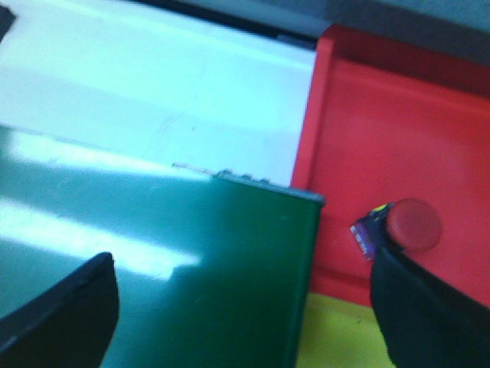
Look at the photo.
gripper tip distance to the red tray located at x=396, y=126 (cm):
30
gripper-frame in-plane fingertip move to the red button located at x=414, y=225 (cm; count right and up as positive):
(11, -5)
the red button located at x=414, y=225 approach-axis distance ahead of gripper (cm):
14
